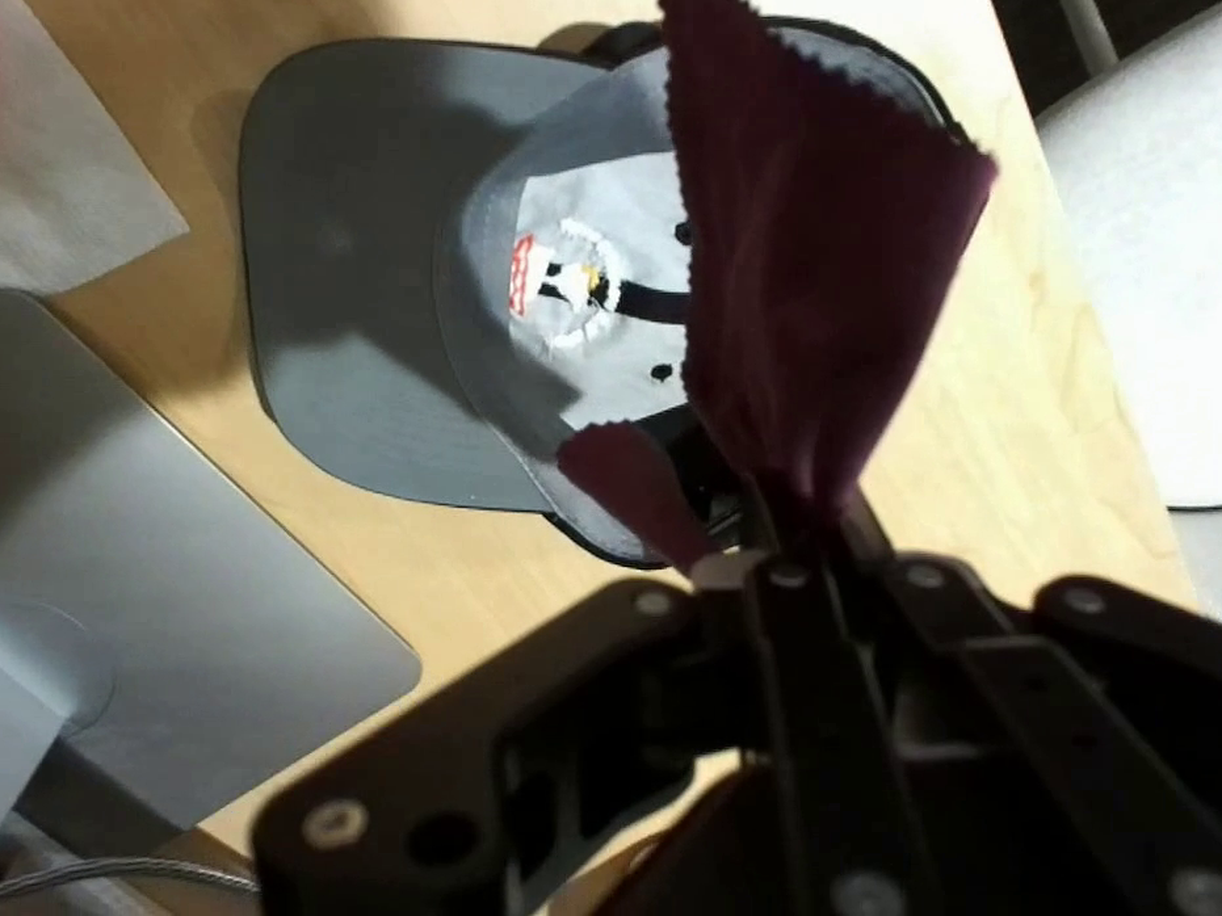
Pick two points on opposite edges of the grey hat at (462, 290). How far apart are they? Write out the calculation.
True size: about 16.4 cm
Endpoints: (457, 505), (468, 45)
Size in the image = sqrt((468 - 457)^2 + (505 - 45)^2) = 460 px
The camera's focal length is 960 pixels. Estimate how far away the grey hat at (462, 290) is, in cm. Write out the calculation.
Distance = focal length * true size / size in the image = 960 * 16.4 / 460 = 34.2 cm
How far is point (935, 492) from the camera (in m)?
0.45
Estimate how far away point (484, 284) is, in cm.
36.6
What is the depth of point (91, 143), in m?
0.33
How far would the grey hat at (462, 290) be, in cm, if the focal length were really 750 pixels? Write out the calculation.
Distance = focal length * true size / size in the image = 750 * 16.4 / 460 = 26.7 cm
